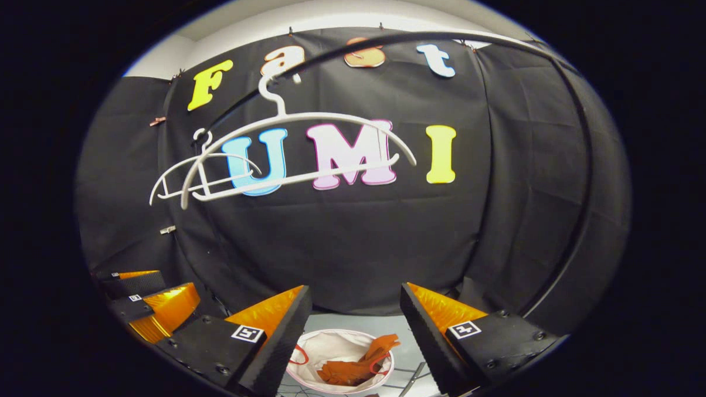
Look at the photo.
The surface at x=255, y=158 sits 26.3 in from the camera.
In this image, the depth of the surface at x=245, y=286 is roughly 33.9 in.
Seen from the camera, the surface at x=491, y=133 lies at a depth of 28.5 in.
The camera's distance to the surface at x=286, y=274 comes out to 30.4 in.
Seen from the camera, the surface at x=311, y=138 lies at a depth of 26.4 in.
